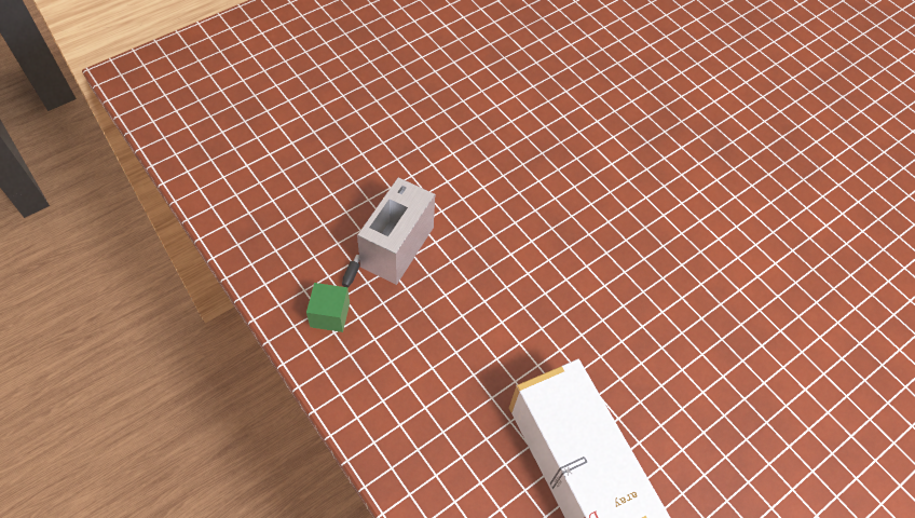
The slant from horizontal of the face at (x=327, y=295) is 0°.
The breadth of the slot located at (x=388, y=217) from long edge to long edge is 0.9 inches.
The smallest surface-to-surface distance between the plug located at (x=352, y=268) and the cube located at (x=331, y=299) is 0.6 inches.
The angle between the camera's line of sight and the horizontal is 59°.
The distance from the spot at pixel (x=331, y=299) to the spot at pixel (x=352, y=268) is 2.2 inches.
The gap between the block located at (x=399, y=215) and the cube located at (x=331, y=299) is 1.6 inches.
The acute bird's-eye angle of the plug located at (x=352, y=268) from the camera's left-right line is 73°.
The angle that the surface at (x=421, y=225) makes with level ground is 89°.
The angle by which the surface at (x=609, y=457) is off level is 0°.
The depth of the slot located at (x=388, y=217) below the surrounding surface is 1.6 inches.
